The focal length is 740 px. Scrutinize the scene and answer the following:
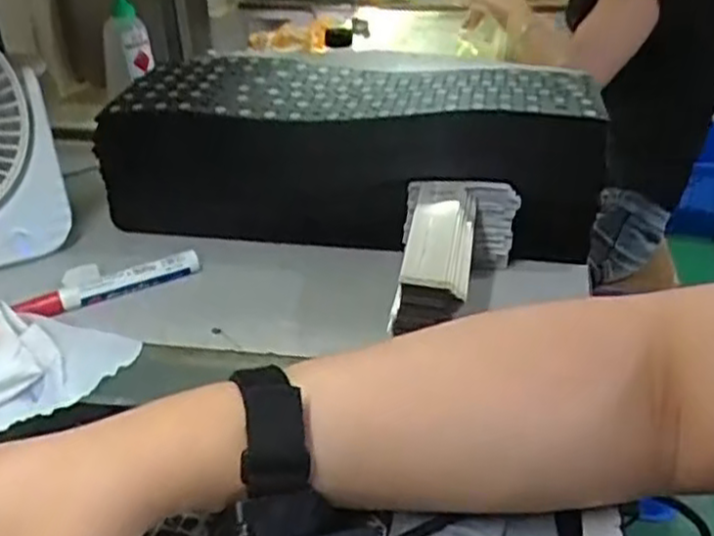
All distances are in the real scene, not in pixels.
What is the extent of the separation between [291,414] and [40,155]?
0.366 m

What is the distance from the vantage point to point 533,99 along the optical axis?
1.805 feet

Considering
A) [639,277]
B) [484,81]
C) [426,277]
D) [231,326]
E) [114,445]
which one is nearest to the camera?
[114,445]

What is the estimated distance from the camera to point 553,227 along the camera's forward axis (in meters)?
0.592

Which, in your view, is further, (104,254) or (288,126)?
(104,254)

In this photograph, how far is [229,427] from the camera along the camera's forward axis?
11.56 inches

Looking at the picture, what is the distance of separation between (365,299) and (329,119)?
0.135 metres

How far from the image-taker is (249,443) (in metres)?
0.287

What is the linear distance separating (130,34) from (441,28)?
0.733 metres

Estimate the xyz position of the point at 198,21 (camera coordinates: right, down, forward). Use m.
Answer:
(-0.301, -0.468, 1.403)

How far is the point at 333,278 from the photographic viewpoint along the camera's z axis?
54.8cm

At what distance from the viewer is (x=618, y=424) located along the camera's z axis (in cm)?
31.6

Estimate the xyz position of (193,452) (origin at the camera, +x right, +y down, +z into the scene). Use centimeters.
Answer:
(-6.3, 7.1, 28.3)

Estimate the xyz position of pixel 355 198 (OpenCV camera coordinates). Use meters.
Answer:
(-0.001, -0.055, 0.583)

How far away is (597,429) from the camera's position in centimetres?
31.6

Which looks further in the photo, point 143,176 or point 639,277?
point 639,277

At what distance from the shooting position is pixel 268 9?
1.619m

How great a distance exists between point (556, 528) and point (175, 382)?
0.785 feet

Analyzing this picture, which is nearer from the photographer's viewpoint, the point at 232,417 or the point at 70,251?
the point at 232,417

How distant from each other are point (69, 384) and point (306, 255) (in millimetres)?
207

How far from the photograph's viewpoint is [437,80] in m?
0.588

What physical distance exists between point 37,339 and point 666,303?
36.3cm

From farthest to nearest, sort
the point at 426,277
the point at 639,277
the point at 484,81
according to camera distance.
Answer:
1. the point at 639,277
2. the point at 484,81
3. the point at 426,277
